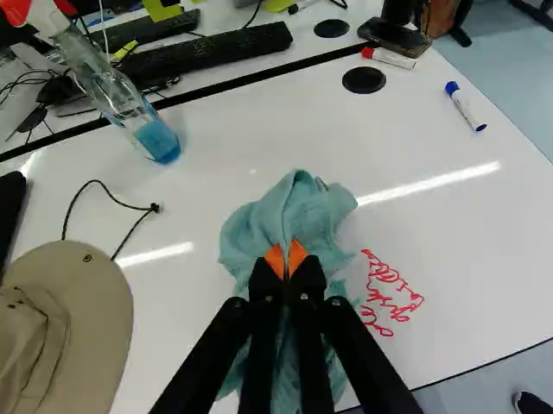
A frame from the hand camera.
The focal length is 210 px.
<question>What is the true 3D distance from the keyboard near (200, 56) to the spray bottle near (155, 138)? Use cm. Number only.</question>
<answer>28.6</answer>
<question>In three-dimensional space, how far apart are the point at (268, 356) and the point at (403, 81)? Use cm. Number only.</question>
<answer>53.9</answer>
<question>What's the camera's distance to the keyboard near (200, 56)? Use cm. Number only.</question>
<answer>49.3</answer>
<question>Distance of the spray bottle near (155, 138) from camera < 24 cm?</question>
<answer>No</answer>
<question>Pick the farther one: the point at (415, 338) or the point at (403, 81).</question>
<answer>point at (403, 81)</answer>
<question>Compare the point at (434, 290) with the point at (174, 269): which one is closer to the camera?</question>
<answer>point at (434, 290)</answer>
